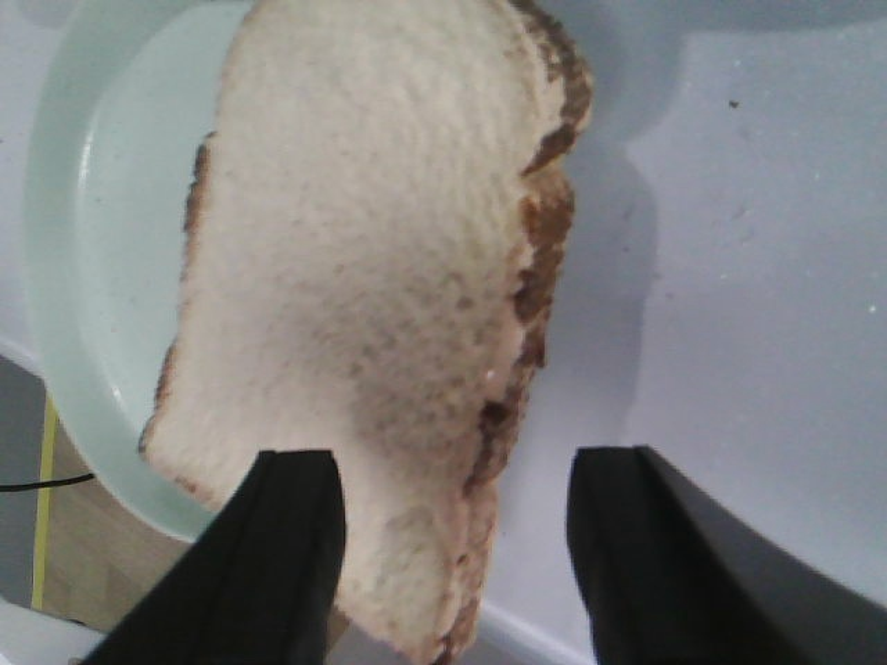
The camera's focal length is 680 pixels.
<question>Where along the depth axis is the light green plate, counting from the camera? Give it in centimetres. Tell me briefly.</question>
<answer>Close to 25.1 cm.</answer>
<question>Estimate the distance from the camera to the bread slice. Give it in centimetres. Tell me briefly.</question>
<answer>Its depth is about 14.8 cm.</answer>
